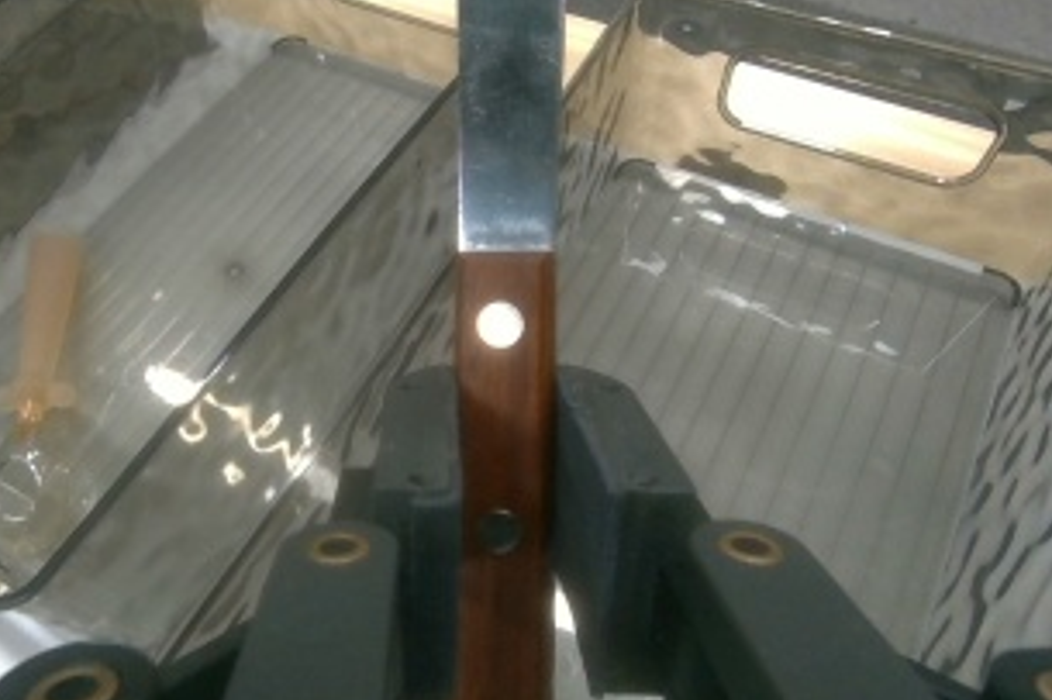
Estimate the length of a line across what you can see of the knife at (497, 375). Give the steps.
Physical span: about 1.2 cm
Edges: (456, 375), (552, 376)
Apparent span = sqrt((552 - 456)^2 + (376 - 375)^2) = 96 px
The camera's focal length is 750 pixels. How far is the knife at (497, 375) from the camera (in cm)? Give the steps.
Distance = focal length * physical span / apparent span = 750 * 1.2 / 96 = 9.4 cm
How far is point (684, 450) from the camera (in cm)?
24.2
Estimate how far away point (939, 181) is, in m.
0.249
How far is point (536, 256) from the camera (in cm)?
8.9
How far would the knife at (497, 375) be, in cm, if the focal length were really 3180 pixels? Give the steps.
Distance = focal length * physical span / apparent span = 3180 * 1.2 / 96 = 39.8 cm
